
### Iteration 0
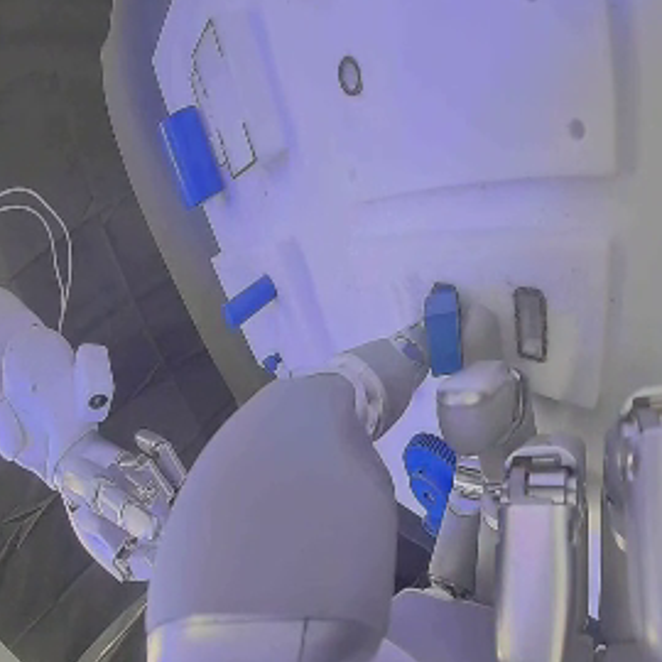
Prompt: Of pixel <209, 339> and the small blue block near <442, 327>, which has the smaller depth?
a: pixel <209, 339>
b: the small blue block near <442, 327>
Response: b: the small blue block near <442, 327>


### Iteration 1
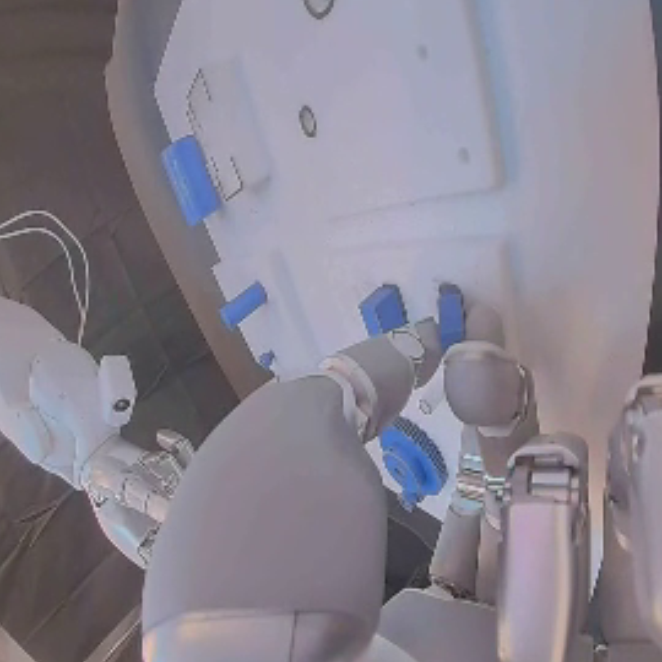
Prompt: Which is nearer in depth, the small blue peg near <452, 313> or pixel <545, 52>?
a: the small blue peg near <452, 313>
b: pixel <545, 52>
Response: b: pixel <545, 52>

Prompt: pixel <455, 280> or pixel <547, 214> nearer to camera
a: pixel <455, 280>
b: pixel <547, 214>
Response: b: pixel <547, 214>

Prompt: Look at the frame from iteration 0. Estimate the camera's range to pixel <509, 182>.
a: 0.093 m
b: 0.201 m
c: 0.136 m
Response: a: 0.093 m

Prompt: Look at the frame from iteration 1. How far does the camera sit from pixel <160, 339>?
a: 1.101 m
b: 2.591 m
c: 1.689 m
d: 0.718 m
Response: a: 1.101 m

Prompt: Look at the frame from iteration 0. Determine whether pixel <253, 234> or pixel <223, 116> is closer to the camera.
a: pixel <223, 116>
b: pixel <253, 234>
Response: a: pixel <223, 116>

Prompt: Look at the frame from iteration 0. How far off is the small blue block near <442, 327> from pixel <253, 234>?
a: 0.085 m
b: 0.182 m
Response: b: 0.182 m

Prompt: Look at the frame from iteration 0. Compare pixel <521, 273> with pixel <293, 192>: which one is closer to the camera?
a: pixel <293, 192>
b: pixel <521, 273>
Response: b: pixel <521, 273>

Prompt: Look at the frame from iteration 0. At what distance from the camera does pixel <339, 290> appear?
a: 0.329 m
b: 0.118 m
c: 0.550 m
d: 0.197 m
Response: d: 0.197 m

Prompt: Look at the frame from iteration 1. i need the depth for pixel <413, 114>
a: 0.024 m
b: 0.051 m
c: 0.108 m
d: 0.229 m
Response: c: 0.108 m

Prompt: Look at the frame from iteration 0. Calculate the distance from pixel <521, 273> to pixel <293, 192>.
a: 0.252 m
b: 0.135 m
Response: b: 0.135 m

